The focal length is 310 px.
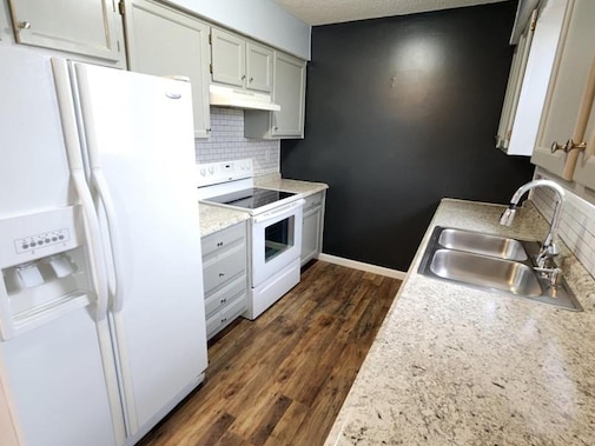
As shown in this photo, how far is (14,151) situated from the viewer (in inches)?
34.2

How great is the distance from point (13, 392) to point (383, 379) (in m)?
1.12

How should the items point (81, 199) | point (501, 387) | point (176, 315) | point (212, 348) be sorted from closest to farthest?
1. point (501, 387)
2. point (81, 199)
3. point (176, 315)
4. point (212, 348)

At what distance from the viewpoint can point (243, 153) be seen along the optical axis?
3.02 m

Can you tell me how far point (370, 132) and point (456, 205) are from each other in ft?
3.51

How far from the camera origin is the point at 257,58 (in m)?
2.51

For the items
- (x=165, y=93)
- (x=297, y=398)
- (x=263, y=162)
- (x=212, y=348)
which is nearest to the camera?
(x=165, y=93)

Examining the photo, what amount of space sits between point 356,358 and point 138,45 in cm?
234

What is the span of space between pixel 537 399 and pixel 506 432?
0.16 meters

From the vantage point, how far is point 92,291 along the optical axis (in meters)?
1.11

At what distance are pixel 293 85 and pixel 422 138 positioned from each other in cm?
135

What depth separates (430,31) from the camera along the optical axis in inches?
104

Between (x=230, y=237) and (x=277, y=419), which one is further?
(x=230, y=237)

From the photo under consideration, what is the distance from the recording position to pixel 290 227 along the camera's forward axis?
2810 millimetres

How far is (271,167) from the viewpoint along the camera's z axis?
3.51 metres

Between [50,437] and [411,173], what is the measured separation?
9.84ft

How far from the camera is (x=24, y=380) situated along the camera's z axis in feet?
3.21

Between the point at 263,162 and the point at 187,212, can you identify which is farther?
the point at 263,162

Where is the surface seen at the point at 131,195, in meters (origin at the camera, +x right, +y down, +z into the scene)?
(-0.65, -0.11, 1.20)

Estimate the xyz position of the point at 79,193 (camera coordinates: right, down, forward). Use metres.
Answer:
(-0.72, -0.10, 1.00)

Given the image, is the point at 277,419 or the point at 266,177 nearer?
the point at 277,419

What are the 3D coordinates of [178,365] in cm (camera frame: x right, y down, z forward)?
(-62, 74, 161)

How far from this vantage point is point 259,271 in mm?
2420
